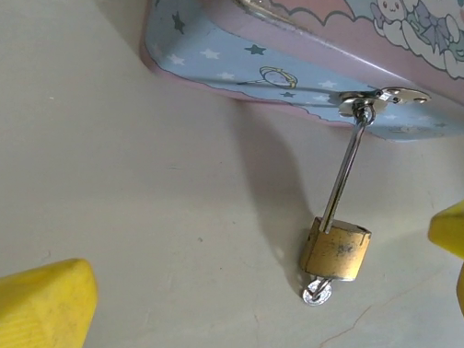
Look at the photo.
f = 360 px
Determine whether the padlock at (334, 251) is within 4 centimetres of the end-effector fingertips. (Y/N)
N
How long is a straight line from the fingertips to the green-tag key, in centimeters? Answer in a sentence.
I'd need a view that shows the green-tag key, and this one doesn't.
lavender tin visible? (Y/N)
Y
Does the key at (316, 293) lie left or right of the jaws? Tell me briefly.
Easy: right.
